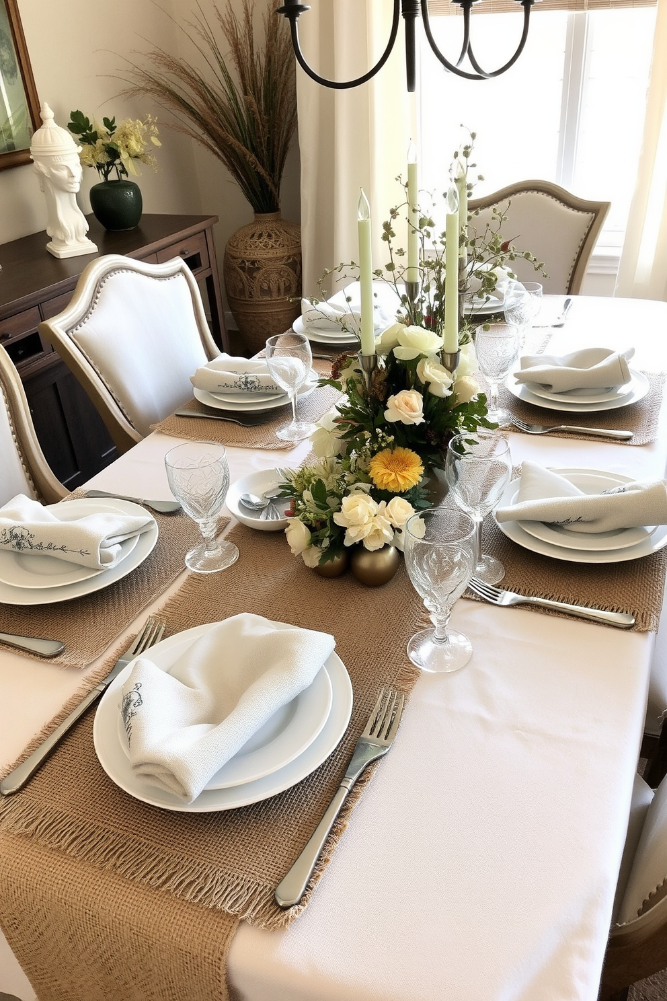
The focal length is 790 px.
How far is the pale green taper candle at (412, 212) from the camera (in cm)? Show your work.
Edge pixels: (412, 141), (412, 284)
Physical size ≈ 18.9 cm
Size in pixels = 284 - 141 = 143 px
Distance from the camera = focal length × physical size / size in pixels = 790 × 18.9 / 143 = 104.4 cm
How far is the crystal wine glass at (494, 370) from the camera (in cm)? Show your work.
Edge pixels: (498, 322), (498, 423)
Physical size ≈ 17.3 cm
Size in pixels = 423 - 322 = 101 px
Distance from the camera = focal length × physical size / size in pixels = 790 × 17.3 / 101 = 135.3 cm
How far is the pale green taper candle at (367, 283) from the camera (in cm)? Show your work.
Edge pixels: (362, 190), (367, 356)
Physical size ≈ 19.5 cm
Size in pixels = √((367 - 362)² + (356 - 190)²) = 166 px
Distance from the camera = focal length × physical size / size in pixels = 790 × 19.5 / 166 = 92.8 cm
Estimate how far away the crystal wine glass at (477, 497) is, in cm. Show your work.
Edge pixels: (485, 433), (485, 583)
Physical size ≈ 18.5 cm
Size in pixels = 583 - 433 = 150 px
Distance from the camera = focal length × physical size / size in pixels = 790 × 18.5 / 150 = 97.4 cm
